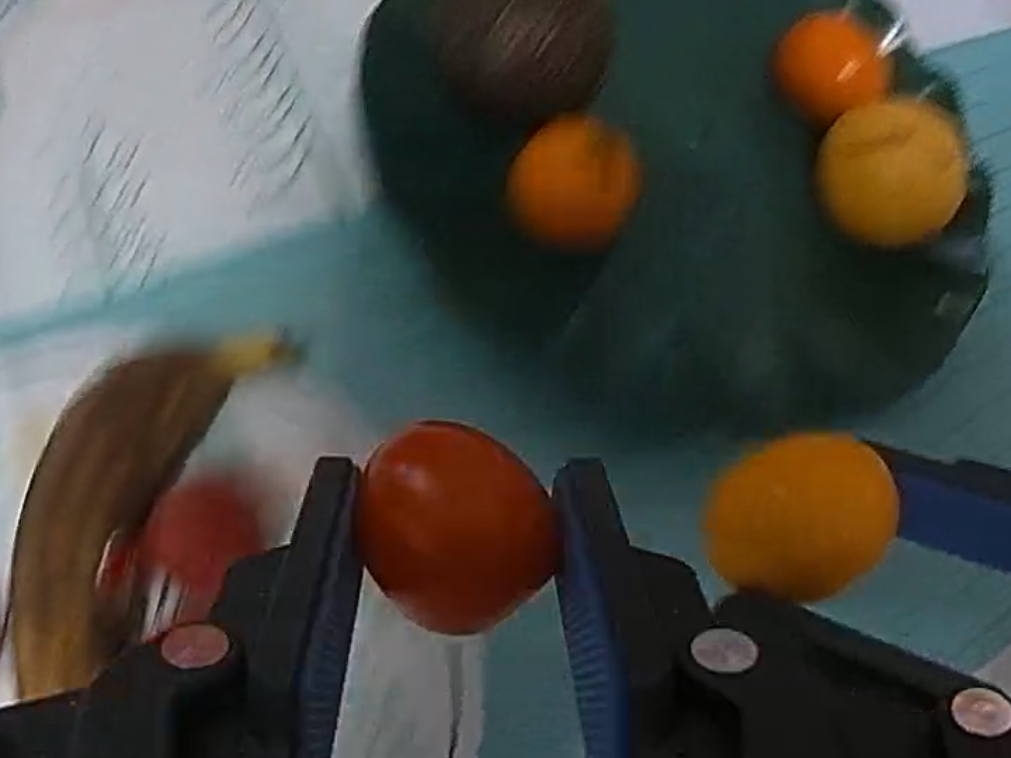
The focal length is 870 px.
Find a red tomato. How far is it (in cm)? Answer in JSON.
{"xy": [458, 543], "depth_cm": 10.5}
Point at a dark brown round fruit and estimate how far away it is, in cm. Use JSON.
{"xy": [524, 35], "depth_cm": 26.0}
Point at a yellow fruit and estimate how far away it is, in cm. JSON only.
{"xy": [889, 169], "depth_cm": 25.8}
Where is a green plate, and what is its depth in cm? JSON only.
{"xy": [676, 344], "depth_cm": 26.0}
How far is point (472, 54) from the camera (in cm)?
26.3
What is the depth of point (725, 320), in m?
0.270
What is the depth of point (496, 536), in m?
0.106
